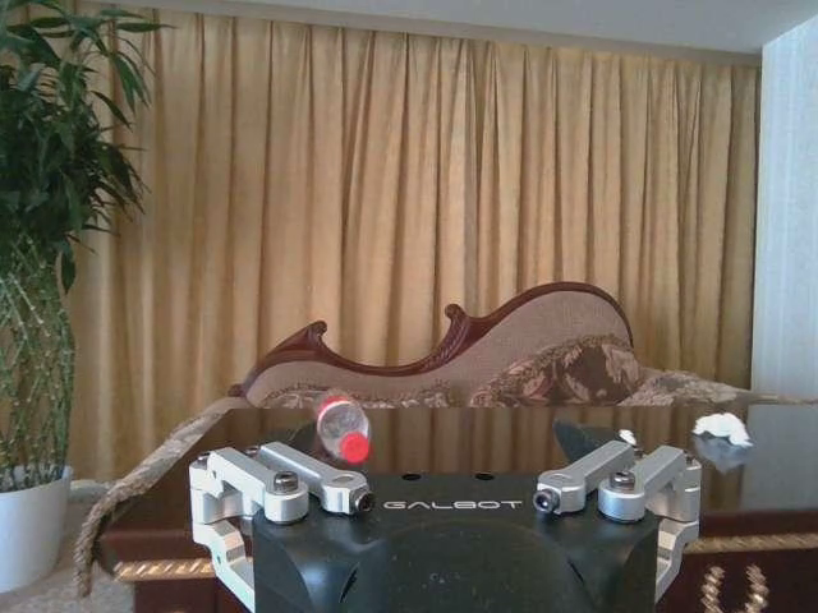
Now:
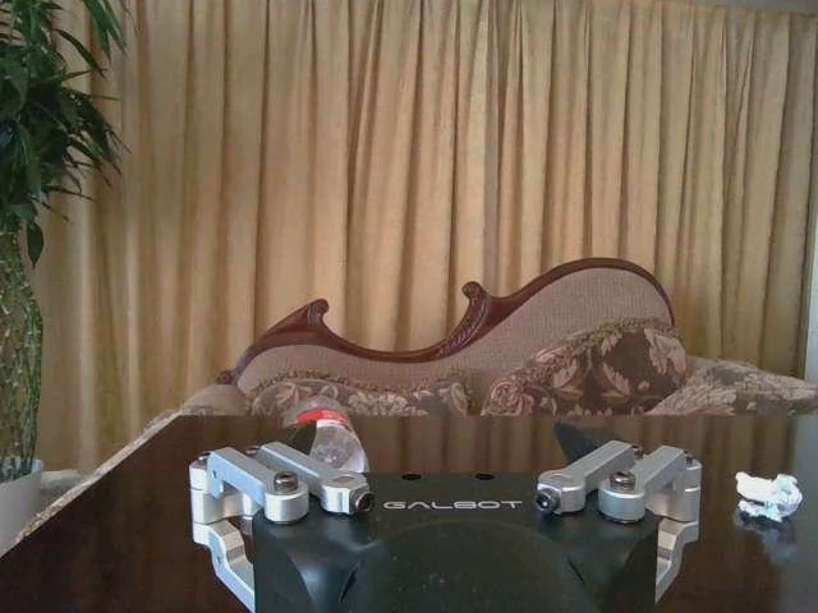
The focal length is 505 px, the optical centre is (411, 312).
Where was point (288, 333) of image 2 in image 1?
[290, 351]
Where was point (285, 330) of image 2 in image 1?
[288, 348]
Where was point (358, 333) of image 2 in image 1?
[352, 351]
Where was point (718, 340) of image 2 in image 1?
[678, 353]
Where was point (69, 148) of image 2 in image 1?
[97, 190]
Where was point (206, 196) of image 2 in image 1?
[214, 228]
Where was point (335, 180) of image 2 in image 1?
[331, 214]
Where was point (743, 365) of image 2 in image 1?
[686, 375]
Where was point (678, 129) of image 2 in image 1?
[636, 165]
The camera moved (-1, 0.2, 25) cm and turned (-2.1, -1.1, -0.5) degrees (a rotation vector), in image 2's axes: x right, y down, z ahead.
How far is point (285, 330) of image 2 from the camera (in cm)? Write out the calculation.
In image 1: (288, 348)
Lens distortion: small
Without the rotation = (288, 348) rotated by (2.1, 1.1, 0.5) degrees = (298, 328)
Shift in x = 298 − 285 = 13 px
Pixels from centre = 298 − 411 = -113 px
Depth = (focal length × move right − pixels from centre × move ahead) ÷ shift = (505 × (-1) − (-113) × 25) ÷ 13 = (-505 − (-2825)) ÷ 13 = 2320 ÷ 13 = 178.5 cm
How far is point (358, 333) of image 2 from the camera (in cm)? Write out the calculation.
In image 1: (352, 351)
Lens distortion: small
Without the rotation = (352, 351) rotated by (2.1, 1.1, 0.5) degrees = (362, 332)
Shift in x = 362 − 358 = 4 px, too small to triangulate
Depth by eye ≈ 235.3 cm
